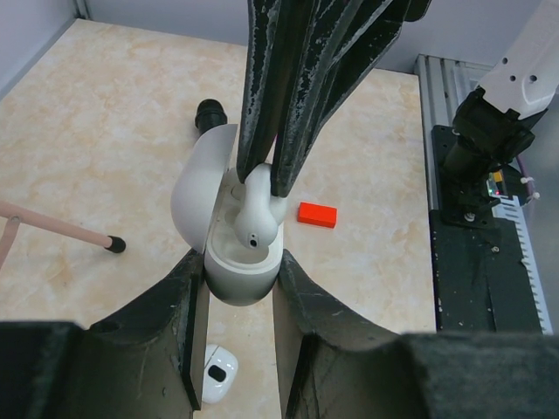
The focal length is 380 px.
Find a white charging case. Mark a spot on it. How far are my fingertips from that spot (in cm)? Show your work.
Where the fingertips would meet: pixel (239, 258), depth: about 14.9 cm
White charging case: pixel (242, 268), depth: about 10.9 cm
Ahead = object depth - fingertip depth = 10.9 - 14.9 = -4.0 cm
Right of the fingertips: about 0.1 cm
Down from the fingertips: about -0.2 cm
Total distance = sqrt(ahead^2 + right^2 + down^2) = sqrt((-4.0)^2 + 0.1^2 + (-0.2)^2) = 4.0 cm
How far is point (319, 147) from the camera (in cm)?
59.8
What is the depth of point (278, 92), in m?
0.10
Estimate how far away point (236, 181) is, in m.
0.12
